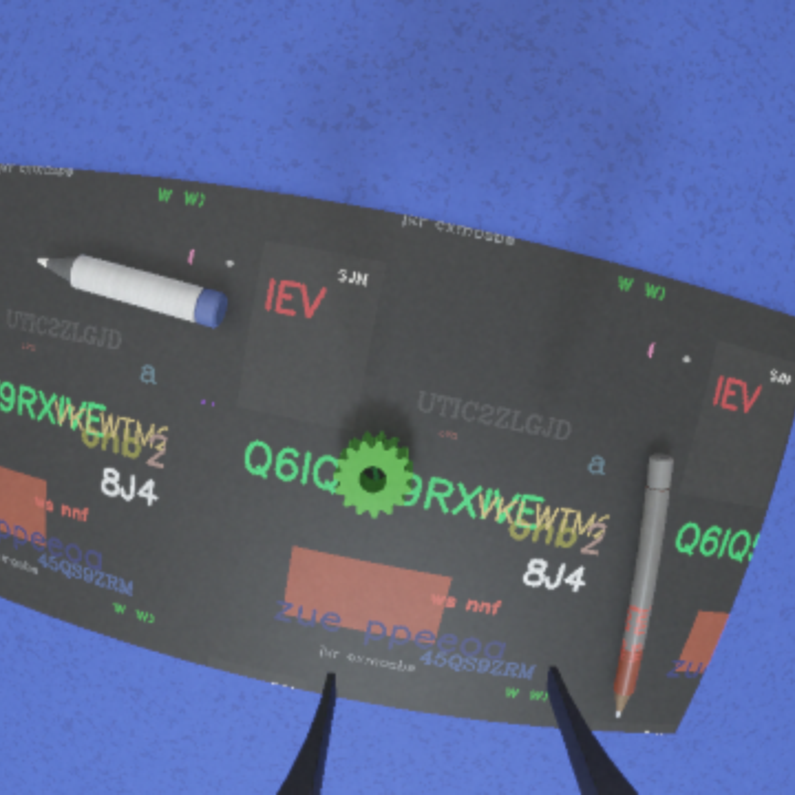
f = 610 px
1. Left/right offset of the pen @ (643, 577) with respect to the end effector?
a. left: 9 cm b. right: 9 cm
b. right: 9 cm
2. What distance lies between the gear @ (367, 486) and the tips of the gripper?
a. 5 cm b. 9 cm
b. 9 cm
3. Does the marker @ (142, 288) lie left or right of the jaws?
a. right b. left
b. left
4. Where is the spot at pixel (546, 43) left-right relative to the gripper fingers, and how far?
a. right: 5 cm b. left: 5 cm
a. right: 5 cm
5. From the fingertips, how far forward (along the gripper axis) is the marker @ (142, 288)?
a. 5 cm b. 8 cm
b. 8 cm
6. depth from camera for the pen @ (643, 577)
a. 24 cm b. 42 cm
a. 24 cm
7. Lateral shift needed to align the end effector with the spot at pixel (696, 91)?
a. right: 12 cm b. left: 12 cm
a. right: 12 cm
